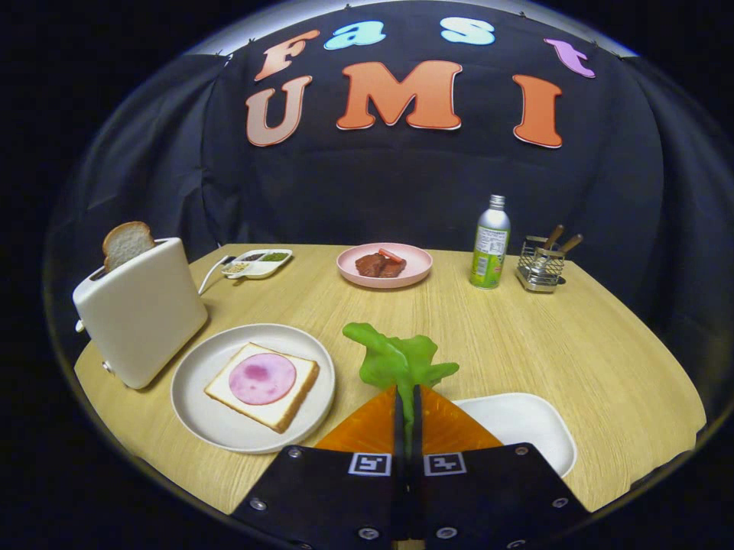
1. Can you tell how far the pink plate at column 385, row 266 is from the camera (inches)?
Approximately 20.8 inches
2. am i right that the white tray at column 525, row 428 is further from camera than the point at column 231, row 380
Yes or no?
No
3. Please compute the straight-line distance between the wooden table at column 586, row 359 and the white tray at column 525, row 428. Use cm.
Approximately 17.6 centimetres
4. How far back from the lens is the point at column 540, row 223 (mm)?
Approximately 603 millimetres
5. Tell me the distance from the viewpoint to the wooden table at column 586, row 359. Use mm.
Approximately 223 millimetres
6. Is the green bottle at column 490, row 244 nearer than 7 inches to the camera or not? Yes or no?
No
